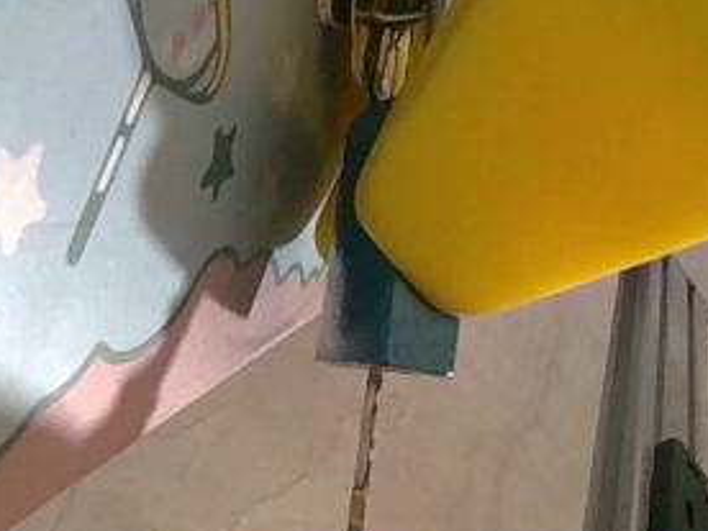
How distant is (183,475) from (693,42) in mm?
179

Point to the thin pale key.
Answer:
(360, 486)

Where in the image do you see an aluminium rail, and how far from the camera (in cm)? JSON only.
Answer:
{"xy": [645, 470], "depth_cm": 45.0}

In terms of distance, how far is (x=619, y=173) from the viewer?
0.08m

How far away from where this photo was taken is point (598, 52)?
79 millimetres

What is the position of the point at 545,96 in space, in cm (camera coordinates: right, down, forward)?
(1.6, -1.4, 8.2)

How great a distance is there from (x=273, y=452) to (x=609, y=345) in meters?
0.28

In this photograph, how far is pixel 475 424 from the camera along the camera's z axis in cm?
35.0

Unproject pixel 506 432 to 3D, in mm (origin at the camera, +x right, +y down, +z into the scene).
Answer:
(55, 60, 364)

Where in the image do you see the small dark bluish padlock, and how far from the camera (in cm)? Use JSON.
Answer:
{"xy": [388, 324], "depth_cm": 9.7}

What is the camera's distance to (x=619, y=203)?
8.4 centimetres

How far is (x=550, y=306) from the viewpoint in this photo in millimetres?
454

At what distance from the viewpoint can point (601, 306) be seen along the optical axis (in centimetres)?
50.9

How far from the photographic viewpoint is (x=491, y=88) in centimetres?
8.4

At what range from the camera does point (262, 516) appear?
0.24m
